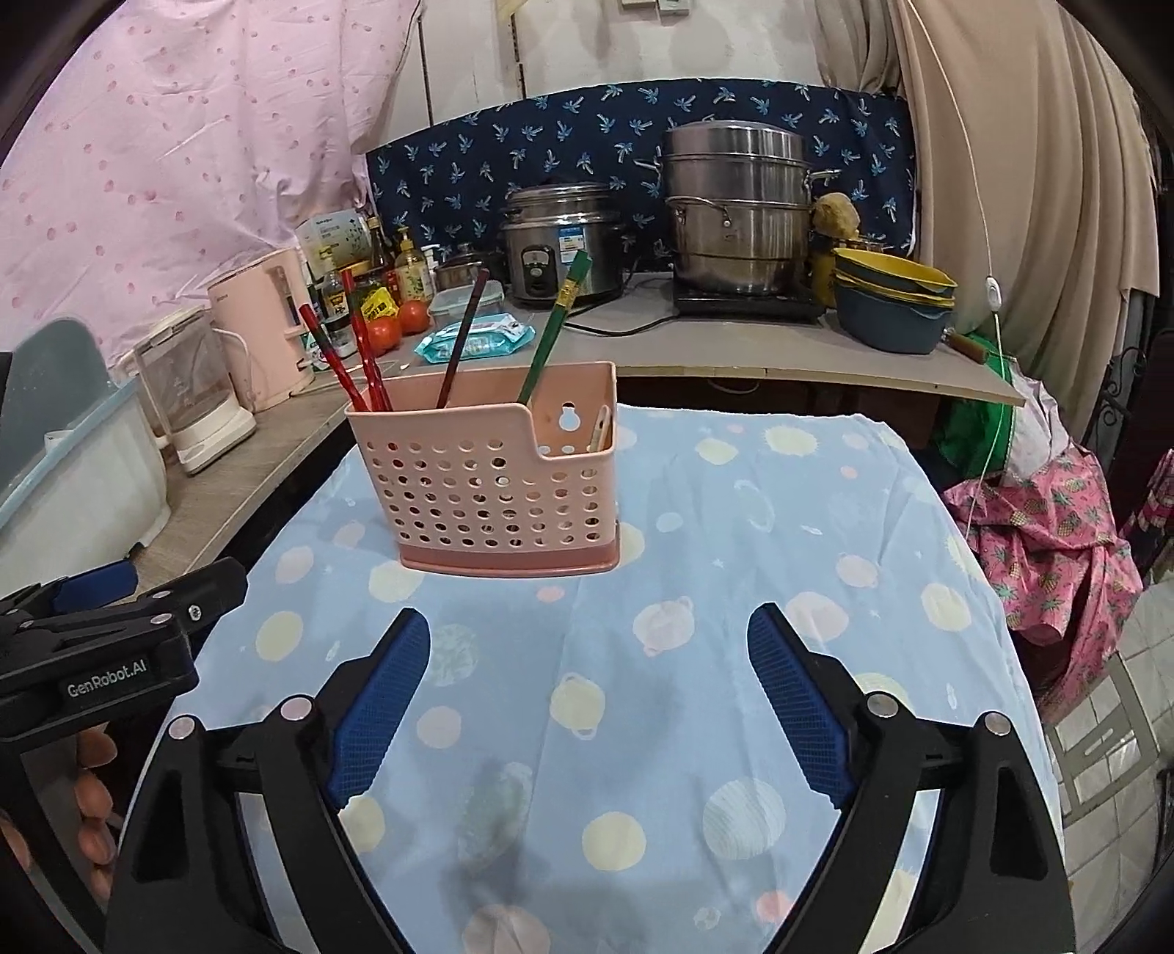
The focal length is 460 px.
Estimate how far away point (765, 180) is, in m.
0.584
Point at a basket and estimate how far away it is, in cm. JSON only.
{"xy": [486, 485], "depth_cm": 30.2}
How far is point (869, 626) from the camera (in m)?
0.275
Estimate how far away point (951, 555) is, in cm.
31.3
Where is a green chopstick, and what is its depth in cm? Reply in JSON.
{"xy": [580, 266], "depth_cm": 26.1}
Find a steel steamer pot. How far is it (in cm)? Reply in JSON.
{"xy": [735, 180], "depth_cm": 59.6}
